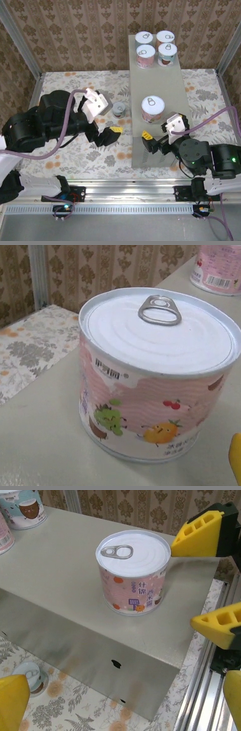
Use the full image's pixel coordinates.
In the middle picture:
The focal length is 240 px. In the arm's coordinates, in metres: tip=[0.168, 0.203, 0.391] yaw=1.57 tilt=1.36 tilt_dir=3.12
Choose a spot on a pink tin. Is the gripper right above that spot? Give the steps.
Pink tin: at (158, 375)
Going straight down, the gripper lands at: (107, 483)
Offset right in the image ≈ 0.016 m
Offset up in the image ≈ 0.011 m
Image right, in the arm's axes = (cos(yaw), sin(yaw)) = (cos(1.57), sin(1.57)) = (0.001, 1.000)
Image up, in the arm's axes = (-sin(yaw), cos(yaw)) = (-1.000, 0.001)
Move = offset right × image right + offset up × image up = 0.016 × (0.001, 1.000) + 0.011 × (-1.000, 0.001) = (-0.011, 0.016) m
Target = tip + move = (0.168, 0.203) + (-0.011, 0.016) = (0.157, 0.219) m
Length of the move = √((-0.011)² + 0.016²) = 0.019 m
Lined up (within 0.02 m)? 0.019 < 0.02, so yes
